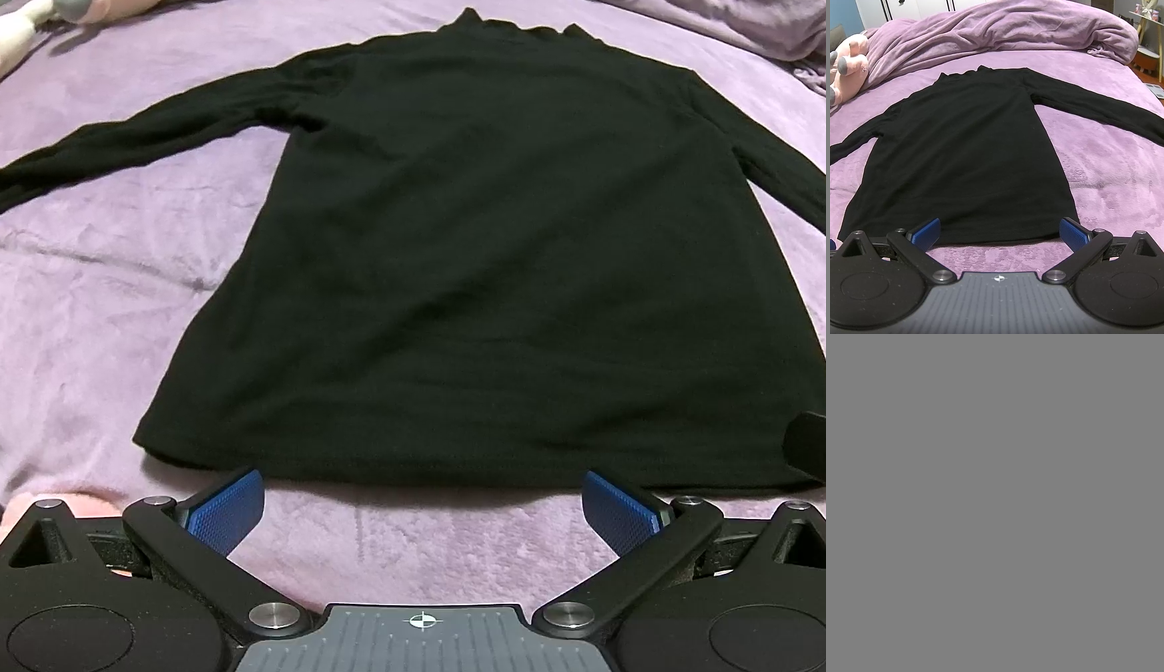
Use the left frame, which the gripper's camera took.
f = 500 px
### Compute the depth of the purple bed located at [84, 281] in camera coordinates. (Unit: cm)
29.7 cm.

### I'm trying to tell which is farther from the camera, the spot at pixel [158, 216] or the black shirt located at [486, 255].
The spot at pixel [158, 216].

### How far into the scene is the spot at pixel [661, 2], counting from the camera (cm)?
58.4 cm.

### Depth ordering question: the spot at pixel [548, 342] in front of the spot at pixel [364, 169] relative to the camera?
Yes.

